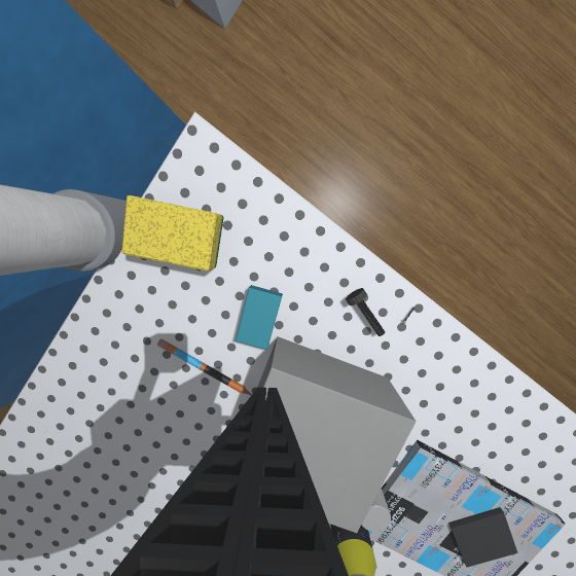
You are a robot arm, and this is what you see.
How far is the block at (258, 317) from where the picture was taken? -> 31 centimeters.
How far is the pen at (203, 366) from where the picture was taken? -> 34 centimeters.
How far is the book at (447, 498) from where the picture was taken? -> 36 centimeters.
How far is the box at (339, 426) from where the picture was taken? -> 26 centimeters.
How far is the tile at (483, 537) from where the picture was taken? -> 36 centimeters.
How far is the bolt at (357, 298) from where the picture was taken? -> 30 centimeters.
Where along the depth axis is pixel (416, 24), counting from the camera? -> 100 centimeters.
